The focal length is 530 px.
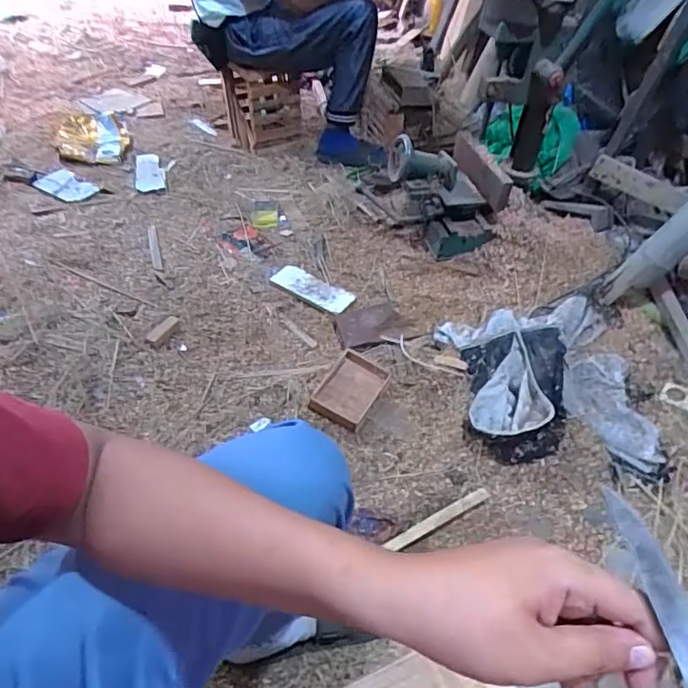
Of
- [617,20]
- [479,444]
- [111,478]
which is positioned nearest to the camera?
[111,478]

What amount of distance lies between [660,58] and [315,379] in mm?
1175

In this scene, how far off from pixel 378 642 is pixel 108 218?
4.266 ft

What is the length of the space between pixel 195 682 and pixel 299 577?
0.753ft

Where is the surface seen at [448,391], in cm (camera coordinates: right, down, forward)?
(22.0, 9.9, 112.6)

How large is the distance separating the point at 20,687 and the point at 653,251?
1.293m

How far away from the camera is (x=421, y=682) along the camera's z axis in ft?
1.841

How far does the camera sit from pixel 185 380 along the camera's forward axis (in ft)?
3.733

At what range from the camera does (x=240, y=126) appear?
6.141 feet

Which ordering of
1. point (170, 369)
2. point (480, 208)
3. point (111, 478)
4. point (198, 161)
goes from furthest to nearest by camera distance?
1. point (198, 161)
2. point (480, 208)
3. point (170, 369)
4. point (111, 478)

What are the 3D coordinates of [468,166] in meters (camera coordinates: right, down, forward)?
(0.320, -0.458, 1.376)

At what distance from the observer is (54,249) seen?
1383mm

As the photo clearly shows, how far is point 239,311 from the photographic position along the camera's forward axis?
1300mm

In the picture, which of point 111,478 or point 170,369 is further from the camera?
point 170,369

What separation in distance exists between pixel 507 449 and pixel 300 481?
0.679 metres

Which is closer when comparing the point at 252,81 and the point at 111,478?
the point at 111,478

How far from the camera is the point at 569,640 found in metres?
0.265

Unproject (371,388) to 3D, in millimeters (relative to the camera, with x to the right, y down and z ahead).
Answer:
(57, 93, 1126)

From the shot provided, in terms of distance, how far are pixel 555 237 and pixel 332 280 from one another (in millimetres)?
584

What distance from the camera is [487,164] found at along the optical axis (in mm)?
1312

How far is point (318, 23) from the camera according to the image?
1.593m

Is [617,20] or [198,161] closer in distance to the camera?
[198,161]

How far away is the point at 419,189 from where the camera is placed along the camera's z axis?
1.329 m
